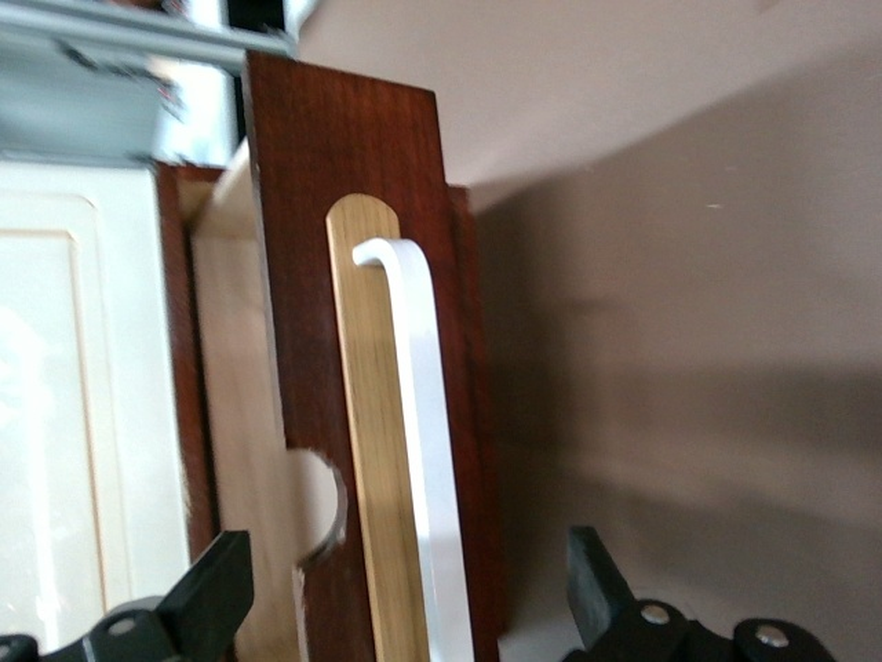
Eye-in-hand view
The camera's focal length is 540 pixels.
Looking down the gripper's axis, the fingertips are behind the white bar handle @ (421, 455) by 1 cm.
